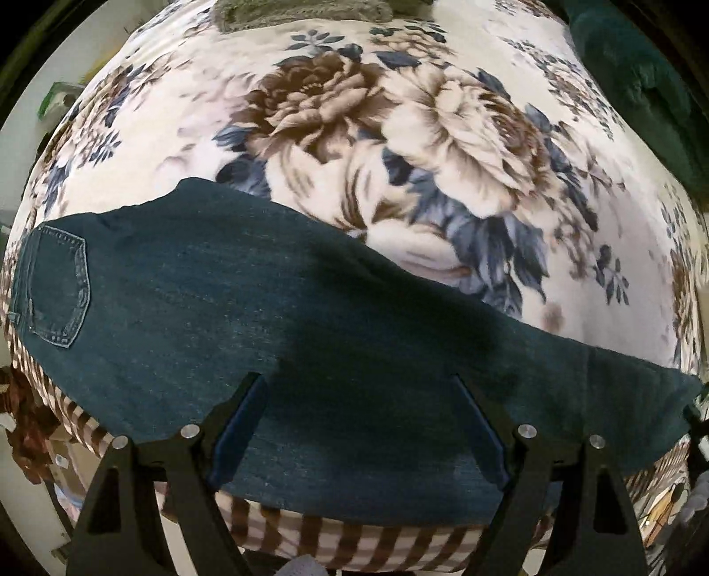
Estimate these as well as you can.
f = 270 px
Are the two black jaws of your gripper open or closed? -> Open, with a gap between them
What is the depth value of pixel (357, 203)? -> 18.2 centimeters
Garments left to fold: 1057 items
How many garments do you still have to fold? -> 1057 items
How far is the floral blanket @ (399, 132) from me, looking through this camera? -> 18.9 centimeters
Distance of pixel (175, 129) from the lens? -> 19.7 centimeters
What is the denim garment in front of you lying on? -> The denim garment is lying on a cream fabric printed with large flowers.
Checking: how far is pixel (420, 243) from my camera right now? -> 18.0 centimeters
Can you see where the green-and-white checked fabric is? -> The checked fabric is brown and white, not green and white, and it is along the bottom of your view.
